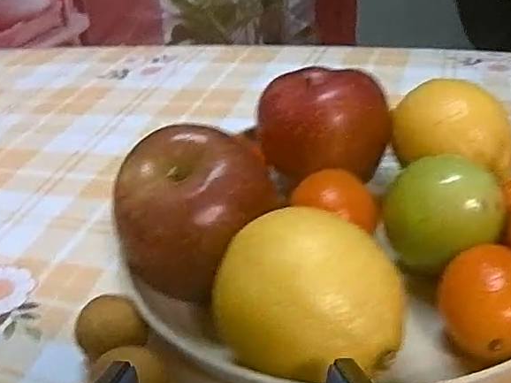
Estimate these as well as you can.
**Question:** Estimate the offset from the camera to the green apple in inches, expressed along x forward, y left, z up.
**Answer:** 8.9, -2.9, 0.2

